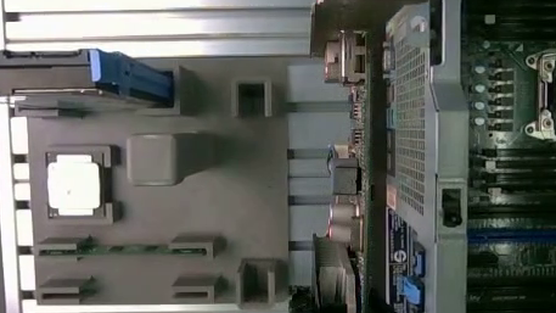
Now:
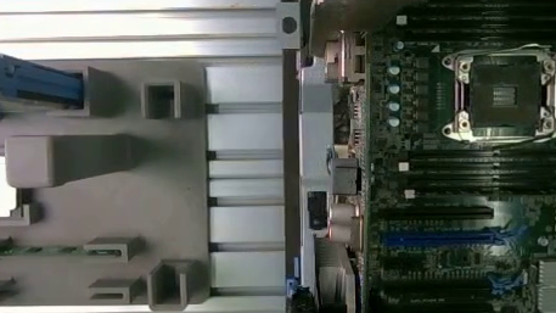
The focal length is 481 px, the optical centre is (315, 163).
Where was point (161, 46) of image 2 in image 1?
[242, 45]
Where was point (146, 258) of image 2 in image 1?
[227, 257]
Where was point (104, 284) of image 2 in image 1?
[186, 283]
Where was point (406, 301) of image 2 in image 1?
[488, 299]
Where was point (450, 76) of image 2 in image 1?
[534, 75]
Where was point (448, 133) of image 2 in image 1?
[531, 132]
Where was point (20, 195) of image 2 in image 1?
[102, 194]
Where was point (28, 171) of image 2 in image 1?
[150, 169]
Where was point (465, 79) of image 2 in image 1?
[548, 78]
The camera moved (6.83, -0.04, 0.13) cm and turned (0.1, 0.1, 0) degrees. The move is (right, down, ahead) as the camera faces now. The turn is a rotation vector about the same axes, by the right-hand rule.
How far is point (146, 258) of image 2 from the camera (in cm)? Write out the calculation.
In image 1: (227, 257)
Lens distortion: small
Without the rotation = (227, 257) rotated by (-0.1, -0.1, 0) degrees = (226, 258)
Disparity in x = 226 − 146 = 80 px
Pixels from centre = 226 − 315 = -89 px
Depth = (focal length × move right − pixels from centre × move ahead) ÷ disparity = (481 × 6.83 − (-89) × 0.13) ÷ 80 = (3285.23 − (-11.57)) ÷ 80 = 3296.8 ÷ 80 = 41.2 cm
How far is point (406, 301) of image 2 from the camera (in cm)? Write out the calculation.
In image 1: (488, 299)
Lens distortion: small
Without the rotation = (488, 299) rotated by (-0.1, -0.1, 0) degrees = (487, 300)
Disparity in x = 487 − 406 = 81 px
Pixels from centre = 487 − 315 = 172 px
Depth = (focal length × move right − pixels from centre × move ahead) ÷ disparity = (481 × 6.83 − 172 × 0.13) ÷ 81 = (3285.23 − 22.36) ÷ 81 = 3262.87 ÷ 81 = 40.3 cm
